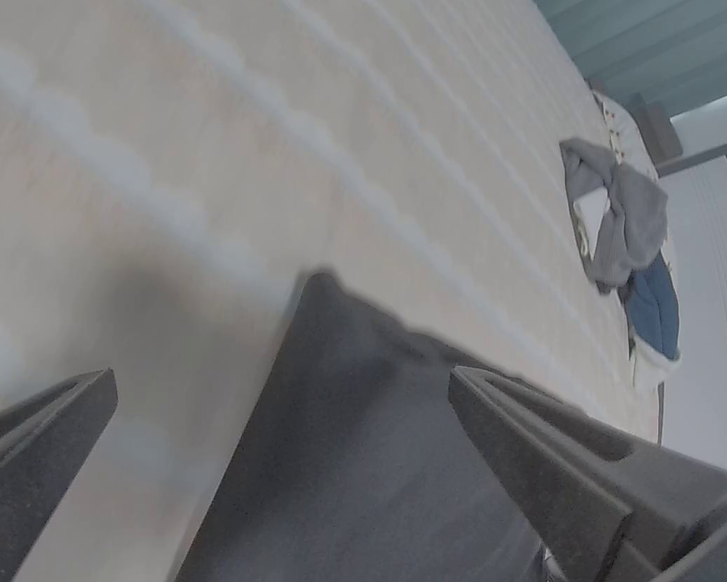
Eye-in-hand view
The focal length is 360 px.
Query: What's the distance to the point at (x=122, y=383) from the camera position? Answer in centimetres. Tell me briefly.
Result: Roughly 10.2 cm from the viewpoint.
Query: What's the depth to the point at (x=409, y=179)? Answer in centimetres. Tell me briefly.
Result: 22.0 cm or so.
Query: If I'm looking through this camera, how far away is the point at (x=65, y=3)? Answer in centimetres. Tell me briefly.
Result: I'd say 8.2 cm.
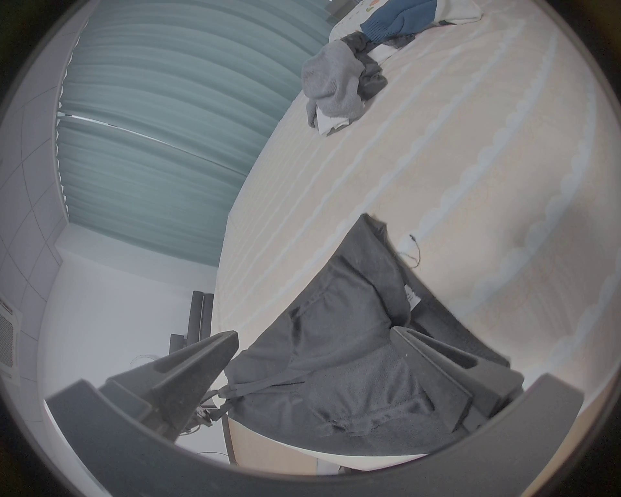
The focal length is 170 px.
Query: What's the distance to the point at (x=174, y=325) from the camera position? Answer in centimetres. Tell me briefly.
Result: Roughly 168.1 cm from the viewpoint.
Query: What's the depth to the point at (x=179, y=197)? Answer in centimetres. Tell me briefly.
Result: 145.1 cm or so.
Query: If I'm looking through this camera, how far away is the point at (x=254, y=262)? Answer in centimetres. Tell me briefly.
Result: I'd say 47.0 cm.
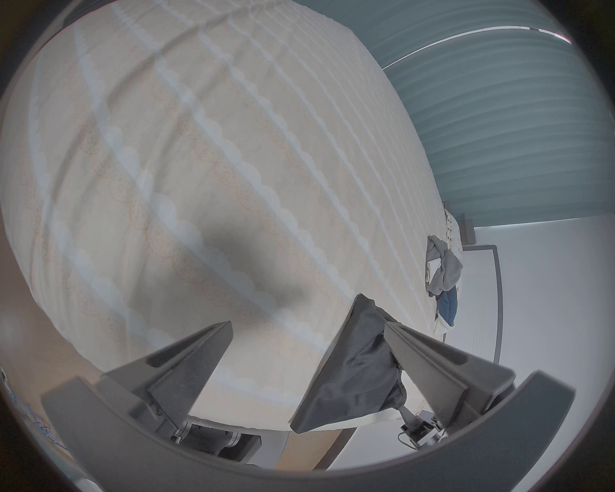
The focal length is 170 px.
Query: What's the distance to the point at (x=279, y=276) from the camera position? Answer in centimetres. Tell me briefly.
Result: Roughly 15.7 cm from the viewpoint.
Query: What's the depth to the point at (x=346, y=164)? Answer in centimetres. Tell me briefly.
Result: 23.9 cm or so.
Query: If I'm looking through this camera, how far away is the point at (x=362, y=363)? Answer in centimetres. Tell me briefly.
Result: I'd say 19.5 cm.
